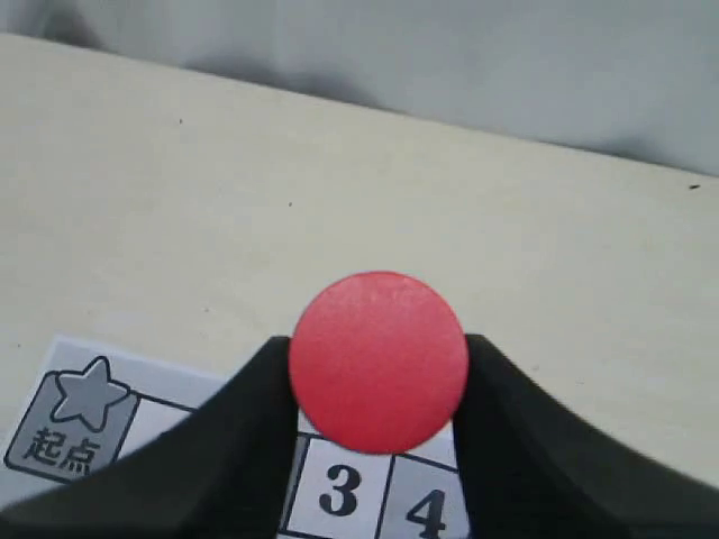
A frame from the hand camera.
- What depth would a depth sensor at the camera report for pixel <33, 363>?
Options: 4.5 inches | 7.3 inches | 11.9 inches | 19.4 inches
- 11.9 inches
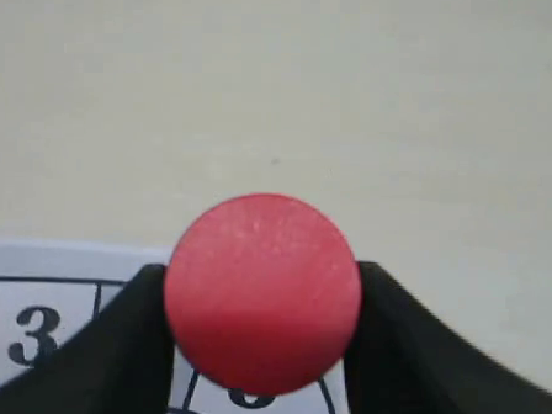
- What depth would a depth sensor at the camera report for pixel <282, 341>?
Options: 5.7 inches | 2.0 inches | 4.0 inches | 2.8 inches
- 4.0 inches
